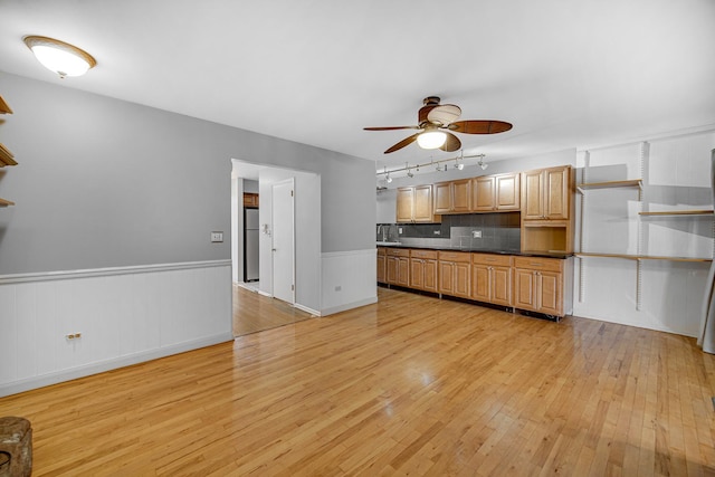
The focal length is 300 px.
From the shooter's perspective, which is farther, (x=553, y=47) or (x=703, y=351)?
(x=703, y=351)

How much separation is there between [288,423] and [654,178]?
207 inches

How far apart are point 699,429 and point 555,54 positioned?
273 centimetres

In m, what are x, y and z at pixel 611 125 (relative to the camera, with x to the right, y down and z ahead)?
(3.00, -1.33, 3.52)

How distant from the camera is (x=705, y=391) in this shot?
2463 mm

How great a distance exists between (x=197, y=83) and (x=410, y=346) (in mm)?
3323

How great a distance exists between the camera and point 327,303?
462 cm

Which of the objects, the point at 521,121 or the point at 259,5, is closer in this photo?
the point at 259,5

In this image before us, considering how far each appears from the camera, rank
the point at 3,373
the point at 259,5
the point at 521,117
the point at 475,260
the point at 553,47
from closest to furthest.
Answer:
the point at 259,5
the point at 553,47
the point at 3,373
the point at 521,117
the point at 475,260

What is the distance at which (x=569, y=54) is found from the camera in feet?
6.78

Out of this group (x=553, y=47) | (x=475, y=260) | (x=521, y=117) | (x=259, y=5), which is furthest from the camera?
(x=475, y=260)

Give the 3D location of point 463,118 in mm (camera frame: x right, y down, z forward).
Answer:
(1163, -1317, 3281)

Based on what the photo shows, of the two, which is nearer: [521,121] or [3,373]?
[3,373]

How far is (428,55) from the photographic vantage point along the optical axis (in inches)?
82.3

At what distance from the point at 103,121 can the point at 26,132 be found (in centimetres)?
53

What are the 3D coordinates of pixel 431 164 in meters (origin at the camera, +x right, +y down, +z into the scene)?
(1.42, -1.41, 5.70)

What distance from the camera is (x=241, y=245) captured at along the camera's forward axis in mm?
7074

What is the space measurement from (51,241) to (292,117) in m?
2.45

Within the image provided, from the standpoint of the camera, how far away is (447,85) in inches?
99.4

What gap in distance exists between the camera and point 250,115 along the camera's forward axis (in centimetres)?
322

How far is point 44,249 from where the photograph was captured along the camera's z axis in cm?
253

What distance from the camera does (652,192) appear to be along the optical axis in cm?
399

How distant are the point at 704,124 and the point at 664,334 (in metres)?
2.59
